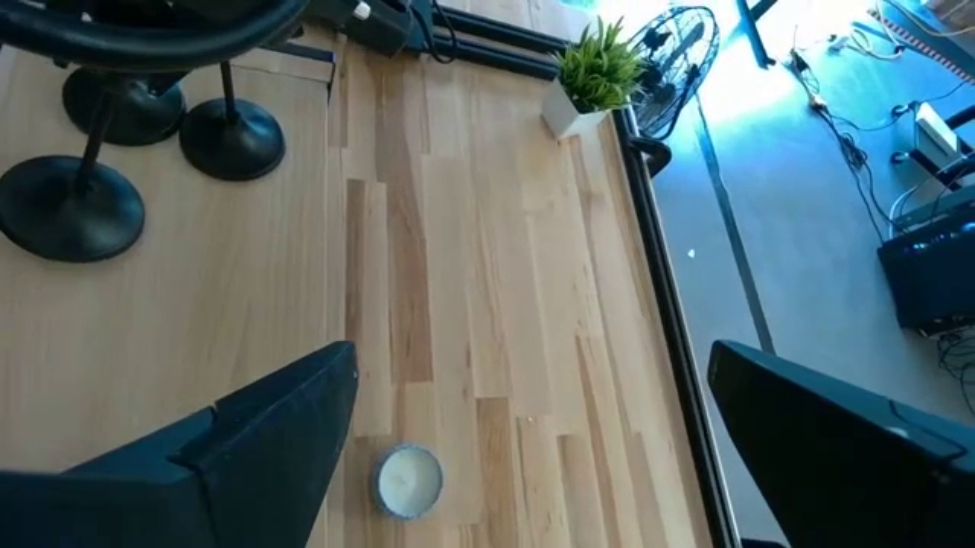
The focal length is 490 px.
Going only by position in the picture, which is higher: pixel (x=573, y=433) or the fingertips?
The fingertips.

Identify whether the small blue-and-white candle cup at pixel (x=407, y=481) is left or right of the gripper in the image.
Left.

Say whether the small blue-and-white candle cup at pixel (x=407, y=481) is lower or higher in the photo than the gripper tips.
Lower.

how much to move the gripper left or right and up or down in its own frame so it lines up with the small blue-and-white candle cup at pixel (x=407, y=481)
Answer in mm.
Left: 91 millimetres / down: 271 millimetres.

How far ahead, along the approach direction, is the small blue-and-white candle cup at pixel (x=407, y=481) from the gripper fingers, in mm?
248 millimetres.

